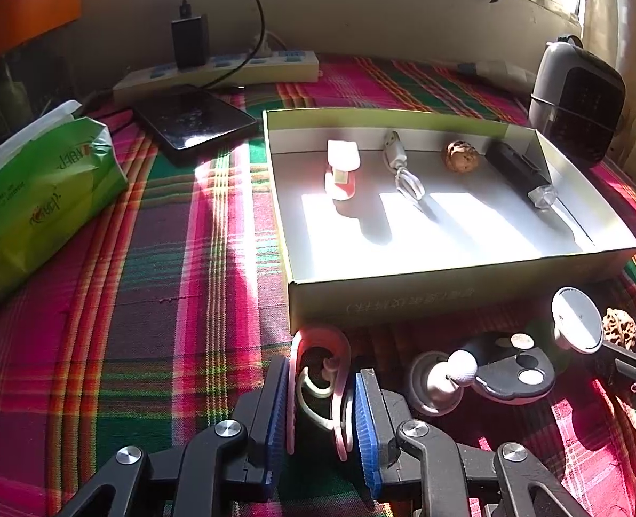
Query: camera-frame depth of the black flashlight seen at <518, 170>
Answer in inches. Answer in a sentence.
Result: In this image, the depth of the black flashlight seen at <518, 170> is roughly 8.5 inches.
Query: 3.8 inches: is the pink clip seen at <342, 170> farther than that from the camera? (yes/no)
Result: yes
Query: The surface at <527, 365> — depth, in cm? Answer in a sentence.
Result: From the viewpoint of this photo, the surface at <527, 365> is 10.8 centimetres away.
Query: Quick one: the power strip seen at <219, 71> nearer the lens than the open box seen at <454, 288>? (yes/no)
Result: no
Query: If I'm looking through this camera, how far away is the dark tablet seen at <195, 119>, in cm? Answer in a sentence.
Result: The camera sees the dark tablet seen at <195, 119> at a depth of 25.7 centimetres.
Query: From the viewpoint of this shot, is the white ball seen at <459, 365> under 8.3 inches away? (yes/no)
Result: yes
